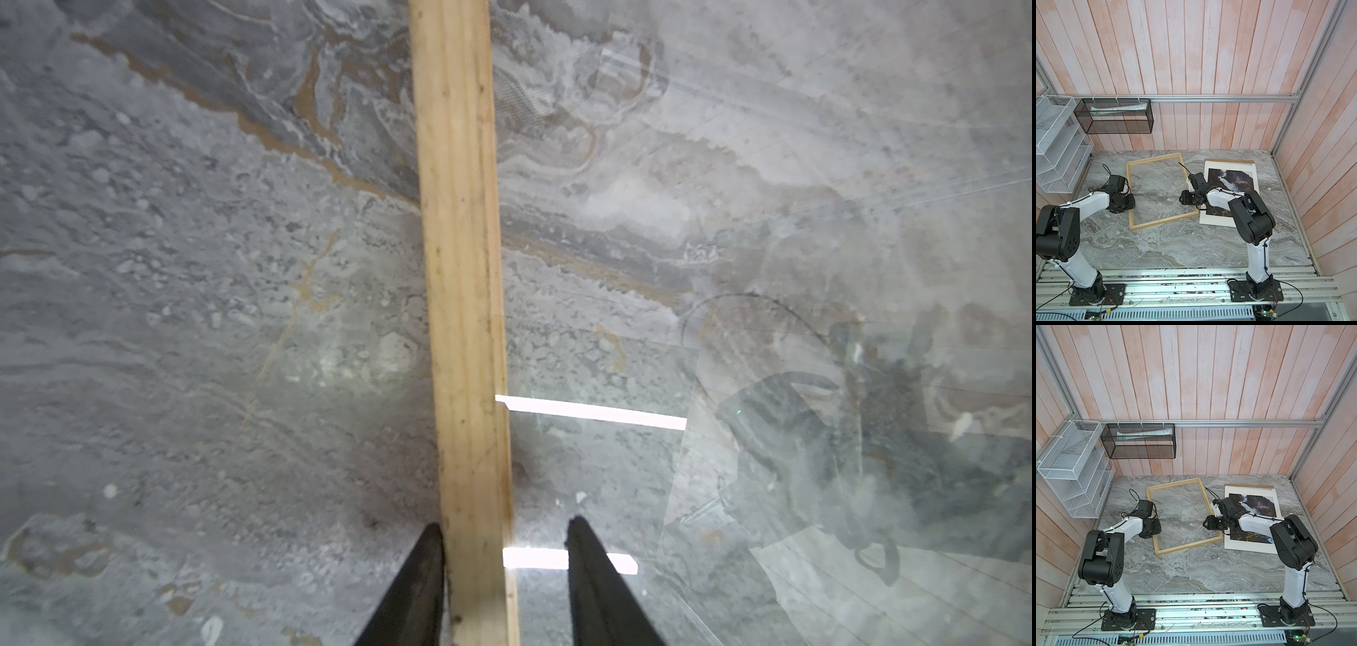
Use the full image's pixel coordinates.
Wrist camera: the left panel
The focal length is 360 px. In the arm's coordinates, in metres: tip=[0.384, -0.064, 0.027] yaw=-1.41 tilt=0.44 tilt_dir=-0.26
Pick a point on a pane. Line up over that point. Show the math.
Pane: at (503, 532)
Where the gripper would land: (502, 543)
Offset right in the picture ≈ -0.001 m
Offset up in the picture ≈ 0.006 m
Picture right, in the arm's axes = (cos(yaw), sin(yaw)) = (cos(-1.41), sin(-1.41)) = (0.160, -0.987)
Picture up, in the arm's axes = (-sin(yaw), cos(yaw)) = (0.987, 0.160)
Move = offset right × picture right + offset up × picture up = -0.001 × (0.160, -0.987) + 0.006 × (0.987, 0.160) = (0.006, 0.002) m
Target = tip + move = (0.384, -0.064) + (0.006, 0.002) = (0.390, -0.062) m
Length of the move = √(0.006² + 0.002²) = 0.006 m
Lined up to begin with (within 0.02 m)? 0.006 < 0.02, so yes
